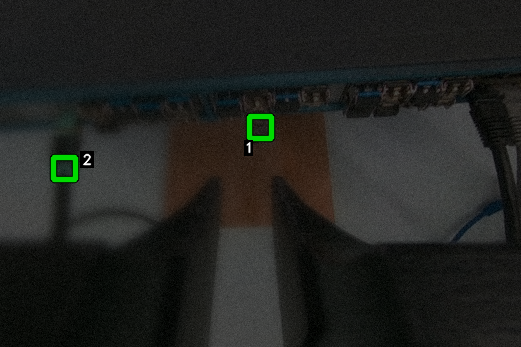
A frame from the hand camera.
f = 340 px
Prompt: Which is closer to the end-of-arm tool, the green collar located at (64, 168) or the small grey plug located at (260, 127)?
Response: The small grey plug.

